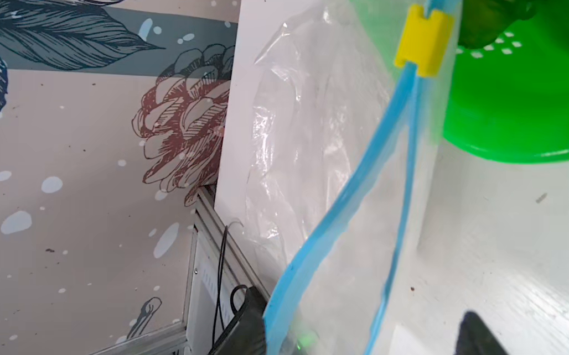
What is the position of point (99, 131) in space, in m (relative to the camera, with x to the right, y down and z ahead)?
(-0.250, -0.065, 0.576)

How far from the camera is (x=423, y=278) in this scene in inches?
11.39

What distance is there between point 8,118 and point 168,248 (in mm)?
311

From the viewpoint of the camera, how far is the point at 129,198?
2.132ft

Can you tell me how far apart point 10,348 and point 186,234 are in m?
0.271

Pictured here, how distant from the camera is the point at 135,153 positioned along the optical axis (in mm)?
617

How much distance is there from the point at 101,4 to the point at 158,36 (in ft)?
0.245

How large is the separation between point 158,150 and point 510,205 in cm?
53.3

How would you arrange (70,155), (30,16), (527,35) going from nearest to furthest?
(527,35) < (30,16) < (70,155)

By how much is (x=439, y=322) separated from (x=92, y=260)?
0.567 metres

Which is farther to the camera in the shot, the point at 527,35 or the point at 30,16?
the point at 30,16

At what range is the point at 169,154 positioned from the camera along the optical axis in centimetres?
64.1

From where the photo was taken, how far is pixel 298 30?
0.387 m

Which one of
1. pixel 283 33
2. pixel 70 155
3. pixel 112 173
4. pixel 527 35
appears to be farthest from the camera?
pixel 112 173

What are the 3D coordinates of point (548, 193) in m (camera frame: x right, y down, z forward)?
(0.154, 0.010, 0.196)

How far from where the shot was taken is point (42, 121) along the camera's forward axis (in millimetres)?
539

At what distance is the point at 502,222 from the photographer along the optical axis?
0.735ft

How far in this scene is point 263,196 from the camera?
491 mm

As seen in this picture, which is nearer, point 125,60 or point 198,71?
point 125,60

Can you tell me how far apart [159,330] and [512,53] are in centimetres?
80.2

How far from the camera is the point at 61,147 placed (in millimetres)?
566

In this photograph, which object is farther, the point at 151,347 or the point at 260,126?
the point at 151,347

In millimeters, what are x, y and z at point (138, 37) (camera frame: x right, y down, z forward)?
(-194, -181, 533)
